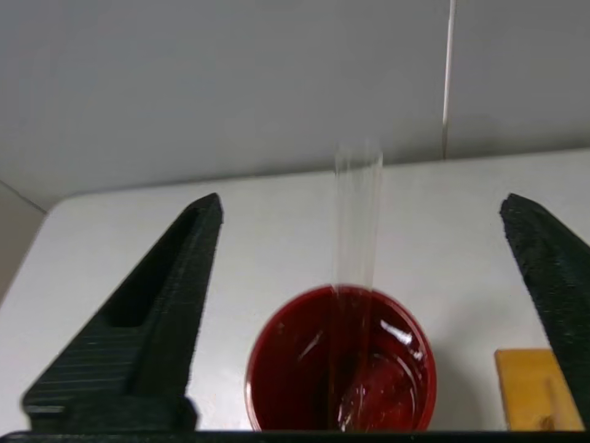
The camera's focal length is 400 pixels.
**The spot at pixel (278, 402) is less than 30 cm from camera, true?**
Yes.

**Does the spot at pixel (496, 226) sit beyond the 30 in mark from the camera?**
No.

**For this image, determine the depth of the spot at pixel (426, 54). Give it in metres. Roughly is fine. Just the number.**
0.25

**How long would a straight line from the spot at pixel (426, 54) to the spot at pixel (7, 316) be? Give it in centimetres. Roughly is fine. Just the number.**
40

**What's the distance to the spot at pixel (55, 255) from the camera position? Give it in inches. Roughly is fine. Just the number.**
15

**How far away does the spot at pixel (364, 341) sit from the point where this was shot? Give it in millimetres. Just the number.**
215

